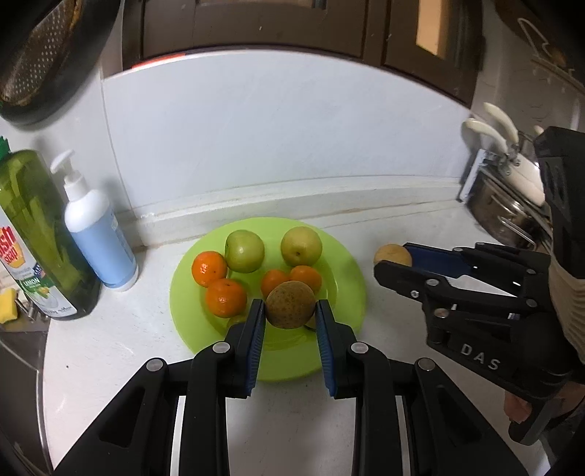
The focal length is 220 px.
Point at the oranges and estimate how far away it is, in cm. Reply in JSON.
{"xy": [225, 297], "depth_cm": 20.6}
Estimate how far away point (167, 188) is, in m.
0.262
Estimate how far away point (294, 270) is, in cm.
24.3
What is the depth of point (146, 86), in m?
0.161
